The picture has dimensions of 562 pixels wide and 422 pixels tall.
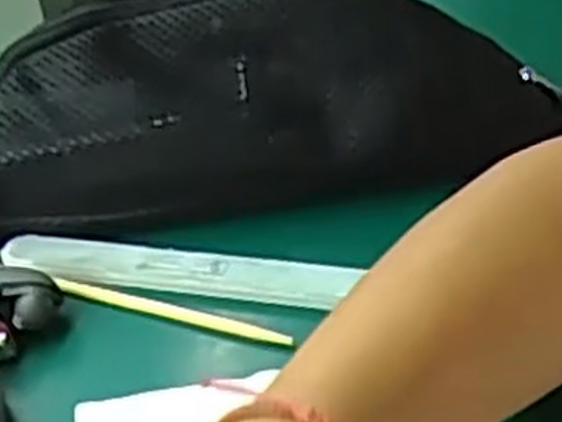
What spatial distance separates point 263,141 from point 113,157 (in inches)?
2.65

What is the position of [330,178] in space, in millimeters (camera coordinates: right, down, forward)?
(22, -15, 478)

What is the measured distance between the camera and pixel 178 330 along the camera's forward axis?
43.4cm

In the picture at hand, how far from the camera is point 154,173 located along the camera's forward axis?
1.552ft

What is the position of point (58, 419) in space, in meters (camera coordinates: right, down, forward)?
(-0.084, 0.079, 0.407)

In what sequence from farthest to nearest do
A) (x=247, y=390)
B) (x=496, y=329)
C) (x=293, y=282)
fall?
1. (x=293, y=282)
2. (x=247, y=390)
3. (x=496, y=329)

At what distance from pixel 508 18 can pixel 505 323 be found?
0.480 meters

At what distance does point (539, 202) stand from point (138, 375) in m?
0.176

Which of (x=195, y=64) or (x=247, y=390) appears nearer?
(x=247, y=390)

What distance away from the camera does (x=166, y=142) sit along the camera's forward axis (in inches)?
18.60

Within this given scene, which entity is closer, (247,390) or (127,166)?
(247,390)

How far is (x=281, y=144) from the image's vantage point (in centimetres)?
48.0

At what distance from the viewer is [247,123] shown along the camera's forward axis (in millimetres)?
477

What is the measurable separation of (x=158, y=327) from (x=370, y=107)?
13.6 cm

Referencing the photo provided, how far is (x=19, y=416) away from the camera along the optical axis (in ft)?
1.351

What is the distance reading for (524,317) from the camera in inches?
12.34

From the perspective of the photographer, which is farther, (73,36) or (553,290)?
(73,36)

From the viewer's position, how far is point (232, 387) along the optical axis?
0.399 metres

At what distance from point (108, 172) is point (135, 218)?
0.024 meters

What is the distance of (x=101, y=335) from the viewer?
0.442 m

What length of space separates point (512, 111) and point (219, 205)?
0.141m

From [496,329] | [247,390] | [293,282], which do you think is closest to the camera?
[496,329]

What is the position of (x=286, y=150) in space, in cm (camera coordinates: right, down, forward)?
(0.2, -2.7, 47.9)
